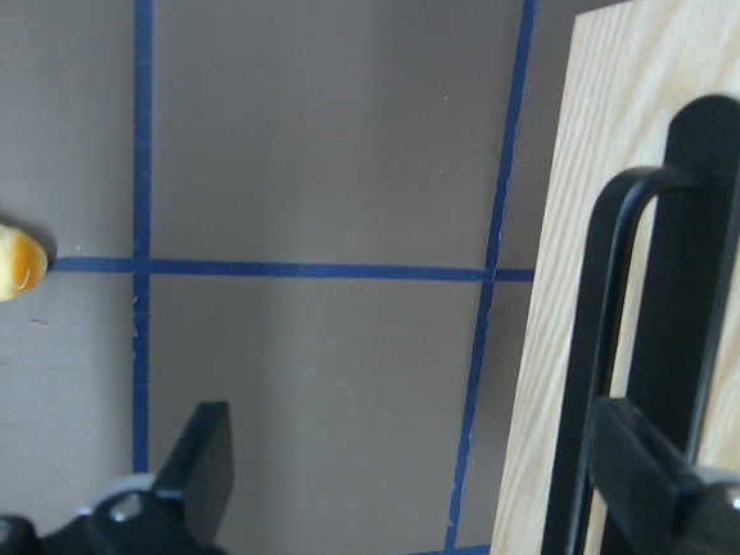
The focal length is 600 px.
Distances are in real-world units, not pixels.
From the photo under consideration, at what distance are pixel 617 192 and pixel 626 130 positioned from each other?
0.06 meters

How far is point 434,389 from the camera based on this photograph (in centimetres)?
45.4

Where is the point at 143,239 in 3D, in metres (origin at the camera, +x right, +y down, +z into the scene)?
(-0.138, -0.023, 0.366)

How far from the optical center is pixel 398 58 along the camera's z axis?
0.38m

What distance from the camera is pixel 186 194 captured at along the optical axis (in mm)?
367

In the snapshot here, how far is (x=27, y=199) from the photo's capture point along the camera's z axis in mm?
343

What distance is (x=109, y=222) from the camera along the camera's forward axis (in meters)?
0.36

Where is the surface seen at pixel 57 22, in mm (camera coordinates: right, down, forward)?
(-171, -139, 325)

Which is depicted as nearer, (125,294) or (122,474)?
(125,294)

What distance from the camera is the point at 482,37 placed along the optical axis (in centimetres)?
39.5

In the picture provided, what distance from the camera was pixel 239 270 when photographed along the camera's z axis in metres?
0.39

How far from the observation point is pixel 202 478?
119 mm

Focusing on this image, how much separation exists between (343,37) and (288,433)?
0.882 ft

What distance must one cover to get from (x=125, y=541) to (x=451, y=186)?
0.35 m

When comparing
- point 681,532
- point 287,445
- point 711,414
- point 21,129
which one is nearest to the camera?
point 681,532

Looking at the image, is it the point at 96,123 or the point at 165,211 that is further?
the point at 165,211

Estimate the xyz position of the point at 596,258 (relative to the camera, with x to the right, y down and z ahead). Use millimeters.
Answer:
(68, -6, 181)

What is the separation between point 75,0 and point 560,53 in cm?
30.5

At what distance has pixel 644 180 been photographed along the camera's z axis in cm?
17.5

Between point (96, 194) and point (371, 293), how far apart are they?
0.18m

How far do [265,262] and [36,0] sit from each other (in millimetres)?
192

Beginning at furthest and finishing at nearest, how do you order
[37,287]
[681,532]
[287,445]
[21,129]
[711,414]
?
[287,445] > [37,287] > [21,129] > [711,414] > [681,532]

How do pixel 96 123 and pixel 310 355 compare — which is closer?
pixel 96 123
